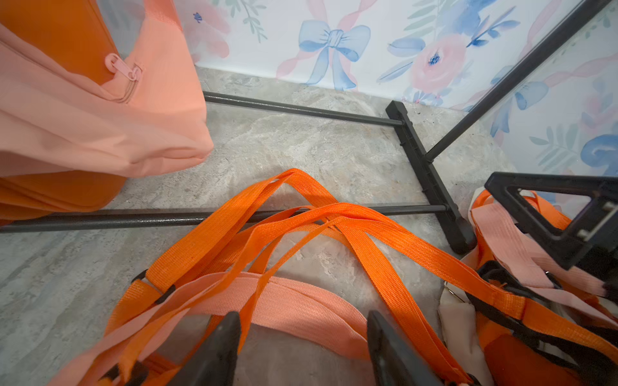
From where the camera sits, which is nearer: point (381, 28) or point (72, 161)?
point (72, 161)

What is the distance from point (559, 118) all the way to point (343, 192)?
1.912ft

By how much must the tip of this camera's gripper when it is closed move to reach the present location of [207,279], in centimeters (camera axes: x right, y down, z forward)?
(-8.4, 1.6, 9.1)

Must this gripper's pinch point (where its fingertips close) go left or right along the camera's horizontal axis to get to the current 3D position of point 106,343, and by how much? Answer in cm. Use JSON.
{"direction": "left", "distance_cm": 11.9}

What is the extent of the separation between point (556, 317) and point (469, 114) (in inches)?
10.01

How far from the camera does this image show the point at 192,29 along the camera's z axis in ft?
1.147

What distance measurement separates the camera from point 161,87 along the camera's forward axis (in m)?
0.236

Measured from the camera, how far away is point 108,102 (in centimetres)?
20.5

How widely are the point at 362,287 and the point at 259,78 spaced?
371 millimetres

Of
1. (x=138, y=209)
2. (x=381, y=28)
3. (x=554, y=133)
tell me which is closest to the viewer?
(x=138, y=209)

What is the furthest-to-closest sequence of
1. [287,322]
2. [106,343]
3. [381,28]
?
[381,28], [287,322], [106,343]

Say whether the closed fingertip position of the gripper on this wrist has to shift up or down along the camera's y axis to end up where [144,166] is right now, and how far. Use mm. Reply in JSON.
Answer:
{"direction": "up", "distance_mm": 67}

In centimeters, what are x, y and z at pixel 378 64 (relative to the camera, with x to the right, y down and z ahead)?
(16.0, -27.0, 47.2)

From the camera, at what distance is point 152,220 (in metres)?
0.222

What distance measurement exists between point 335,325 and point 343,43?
452mm

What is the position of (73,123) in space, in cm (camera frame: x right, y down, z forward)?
(-10.1, -3.0, 9.4)

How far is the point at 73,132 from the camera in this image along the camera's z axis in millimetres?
95

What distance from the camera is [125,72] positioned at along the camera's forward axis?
0.227 meters

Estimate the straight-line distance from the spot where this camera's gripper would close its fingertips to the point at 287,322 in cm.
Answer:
13.3

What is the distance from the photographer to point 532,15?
452 millimetres

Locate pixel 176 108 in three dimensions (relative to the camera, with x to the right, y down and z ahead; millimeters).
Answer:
(-145, -93, 245)

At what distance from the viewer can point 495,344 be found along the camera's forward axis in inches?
8.66

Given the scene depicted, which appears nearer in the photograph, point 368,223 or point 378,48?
point 368,223

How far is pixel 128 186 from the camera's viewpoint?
24.1 centimetres

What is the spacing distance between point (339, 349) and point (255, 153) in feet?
0.815

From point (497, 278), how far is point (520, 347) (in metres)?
0.075

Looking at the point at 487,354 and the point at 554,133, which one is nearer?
the point at 487,354
